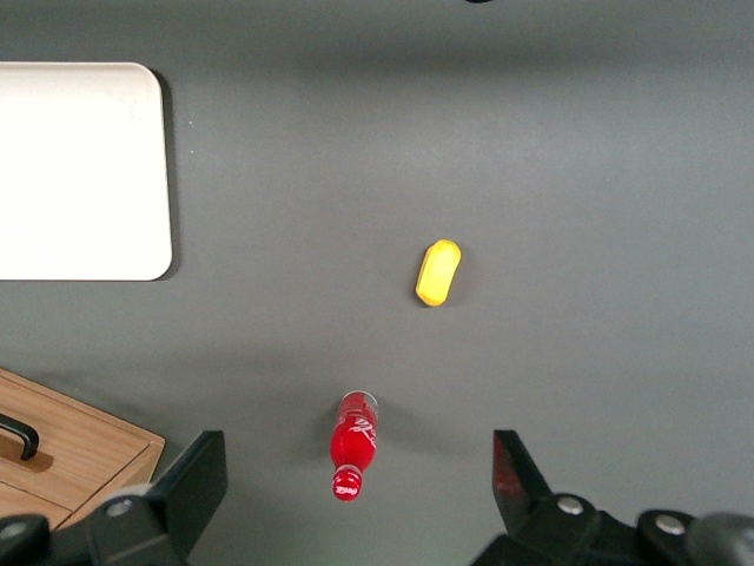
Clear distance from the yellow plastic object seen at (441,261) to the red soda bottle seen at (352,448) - 14.4cm
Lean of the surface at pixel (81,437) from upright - 7 degrees
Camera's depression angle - 82 degrees
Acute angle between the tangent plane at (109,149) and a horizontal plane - 0 degrees
